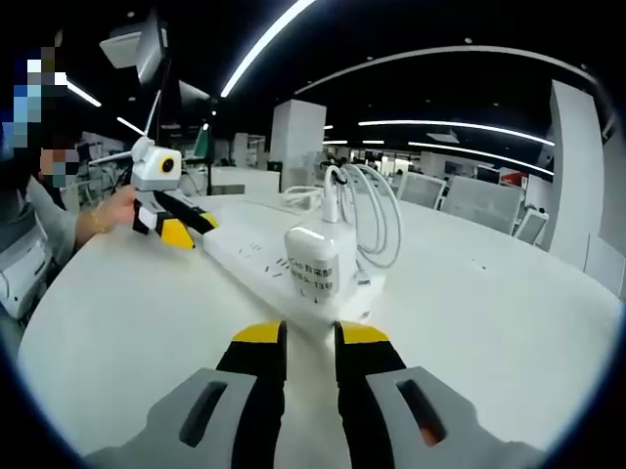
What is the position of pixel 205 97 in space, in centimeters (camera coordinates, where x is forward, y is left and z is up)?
(137.7, 94.7, 122.0)

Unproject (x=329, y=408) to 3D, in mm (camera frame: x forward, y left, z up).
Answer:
(84, -10, -98)

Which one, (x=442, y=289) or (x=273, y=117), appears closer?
(x=442, y=289)

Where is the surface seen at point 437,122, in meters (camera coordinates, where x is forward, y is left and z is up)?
(3.538, -2.835, 2.499)

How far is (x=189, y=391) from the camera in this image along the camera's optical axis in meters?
0.045

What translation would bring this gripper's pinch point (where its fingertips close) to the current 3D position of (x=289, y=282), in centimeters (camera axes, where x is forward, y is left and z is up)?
(3.2, 2.9, 1.6)

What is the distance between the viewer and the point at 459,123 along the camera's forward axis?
10.362 ft

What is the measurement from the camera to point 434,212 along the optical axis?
30.46 inches

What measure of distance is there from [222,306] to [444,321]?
202 millimetres

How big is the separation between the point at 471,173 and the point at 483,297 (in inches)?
195.11

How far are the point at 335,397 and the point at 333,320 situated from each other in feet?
0.174

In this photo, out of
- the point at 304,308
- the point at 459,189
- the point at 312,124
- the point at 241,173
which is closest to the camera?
the point at 304,308

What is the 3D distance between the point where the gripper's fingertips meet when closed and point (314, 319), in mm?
13

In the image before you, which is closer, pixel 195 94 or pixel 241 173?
pixel 195 94

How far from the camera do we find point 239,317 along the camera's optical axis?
0.150 metres

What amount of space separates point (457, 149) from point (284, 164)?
4251 mm

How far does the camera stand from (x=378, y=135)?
4777 millimetres

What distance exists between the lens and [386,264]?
26.4cm

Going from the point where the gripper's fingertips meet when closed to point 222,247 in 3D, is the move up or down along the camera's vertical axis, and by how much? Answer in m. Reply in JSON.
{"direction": "up", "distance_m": 0.040}

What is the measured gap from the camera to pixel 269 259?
0.624 feet

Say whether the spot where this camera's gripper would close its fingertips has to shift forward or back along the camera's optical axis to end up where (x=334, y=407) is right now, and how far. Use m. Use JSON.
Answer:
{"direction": "back", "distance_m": 0.043}

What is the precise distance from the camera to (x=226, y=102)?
449.1 cm

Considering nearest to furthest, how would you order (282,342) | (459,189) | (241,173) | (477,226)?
(282,342) < (477,226) < (459,189) < (241,173)

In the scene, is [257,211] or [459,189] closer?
[257,211]

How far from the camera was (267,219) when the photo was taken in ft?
1.357

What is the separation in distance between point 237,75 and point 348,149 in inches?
134.05

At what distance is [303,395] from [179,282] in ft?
0.522
